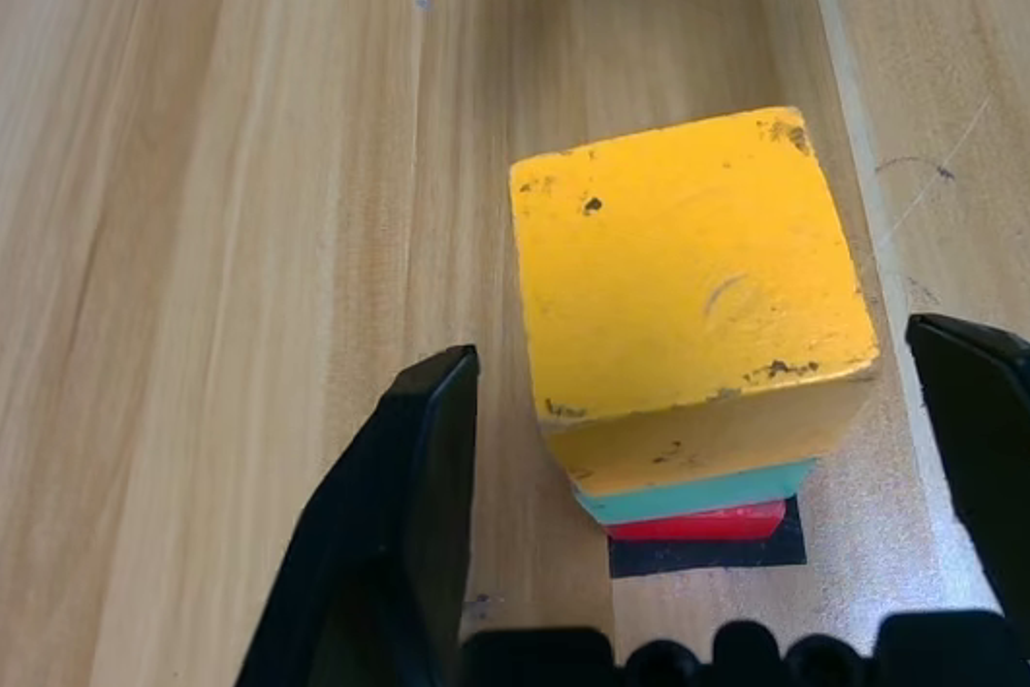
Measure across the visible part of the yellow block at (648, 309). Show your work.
Physical span ≈ 4.2 cm
Edges: (528, 334), (853, 269)
Apparent span = √((853 − 528)² + (334 − 269)²) = 331 px
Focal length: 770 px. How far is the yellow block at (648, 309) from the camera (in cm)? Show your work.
Depth = focal length × physical span / apparent span = 770 × 4.2 / 331 = 9.8 cm
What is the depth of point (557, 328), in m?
0.099
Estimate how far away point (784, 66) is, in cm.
24.7
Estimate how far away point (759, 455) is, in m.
0.120
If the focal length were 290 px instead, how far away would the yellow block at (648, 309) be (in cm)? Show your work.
Depth = focal length × physical span / apparent span = 290 × 4.2 / 331 = 3.7 cm
